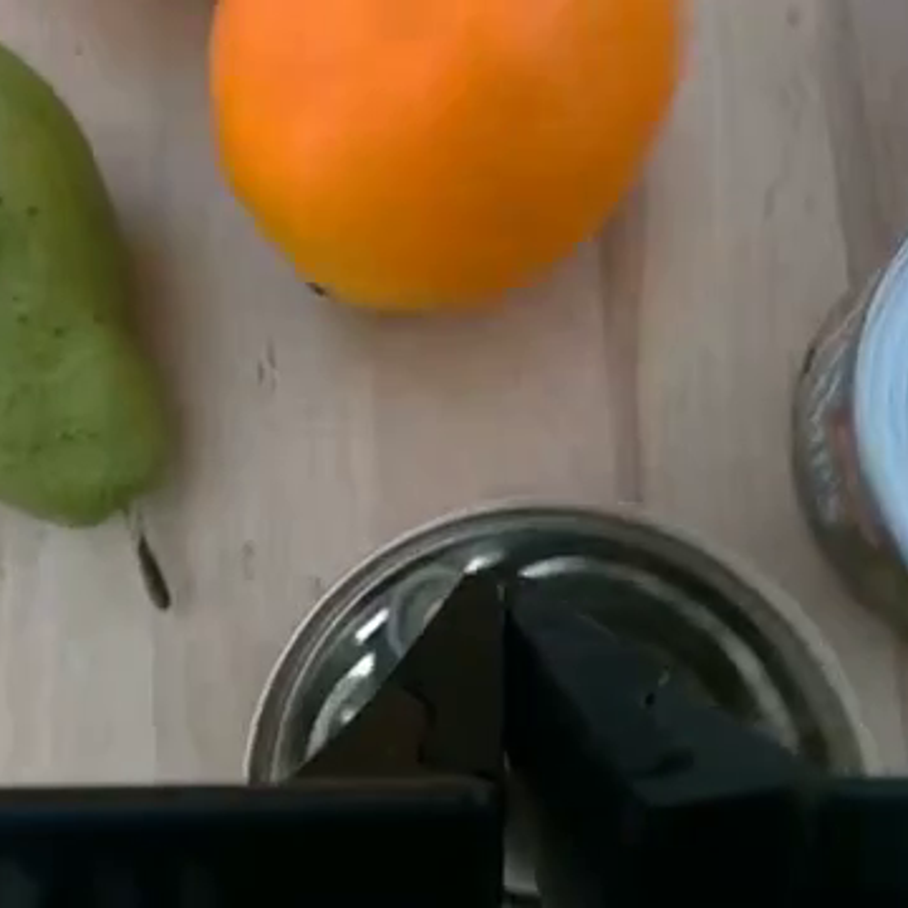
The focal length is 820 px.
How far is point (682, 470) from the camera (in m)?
0.154
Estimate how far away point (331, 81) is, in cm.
10.9
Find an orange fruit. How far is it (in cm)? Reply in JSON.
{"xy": [435, 124], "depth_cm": 10.7}
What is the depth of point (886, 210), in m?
0.156
